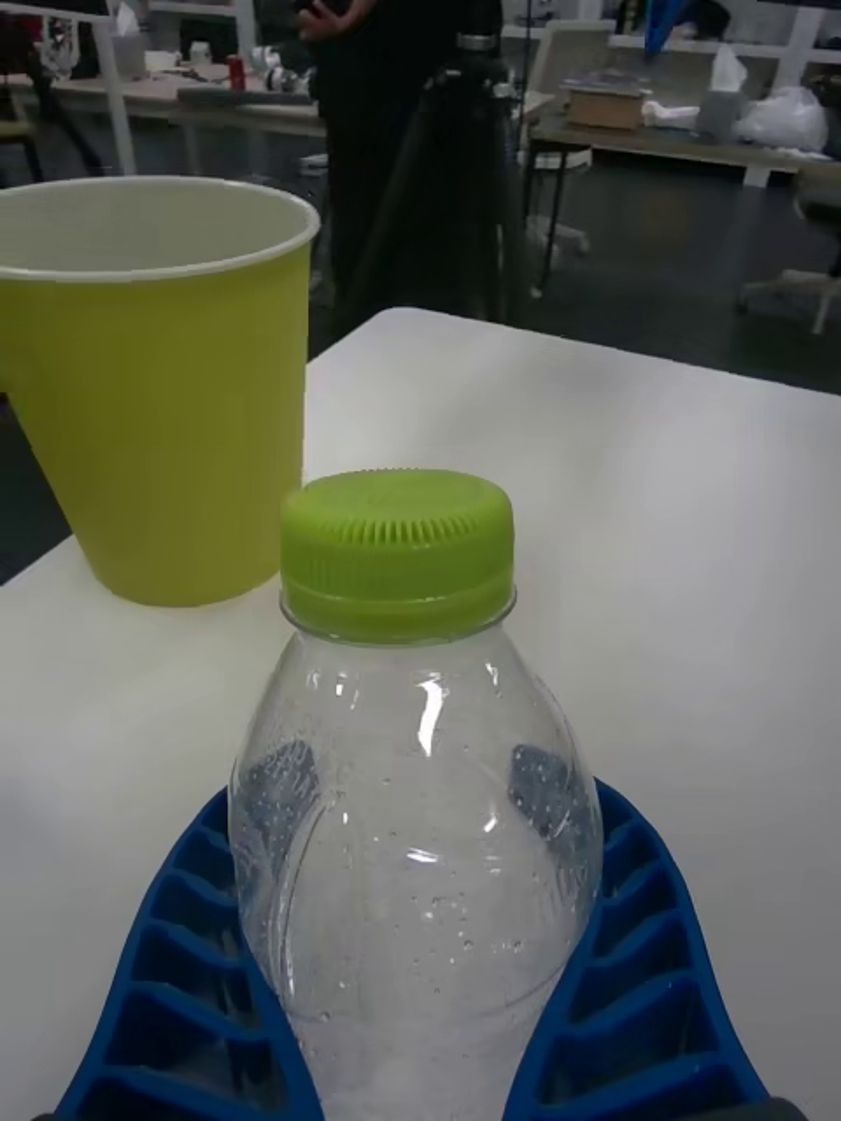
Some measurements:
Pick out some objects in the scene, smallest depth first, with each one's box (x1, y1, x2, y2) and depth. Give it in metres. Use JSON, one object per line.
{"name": "yellow-green cup", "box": [0, 177, 319, 606], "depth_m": 0.332}
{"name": "black tripod", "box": [336, 0, 527, 333], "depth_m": 1.196}
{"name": "white plastic bag", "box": [738, 88, 829, 152], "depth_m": 2.161}
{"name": "tissue box", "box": [696, 89, 745, 144], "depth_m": 2.307}
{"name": "brown cardboard box", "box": [566, 88, 643, 130], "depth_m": 2.351}
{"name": "red can", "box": [226, 54, 245, 91], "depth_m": 2.502}
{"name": "tissue box", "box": [112, 32, 147, 81], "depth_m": 2.750}
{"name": "office chair", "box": [524, 19, 615, 293], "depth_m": 2.897}

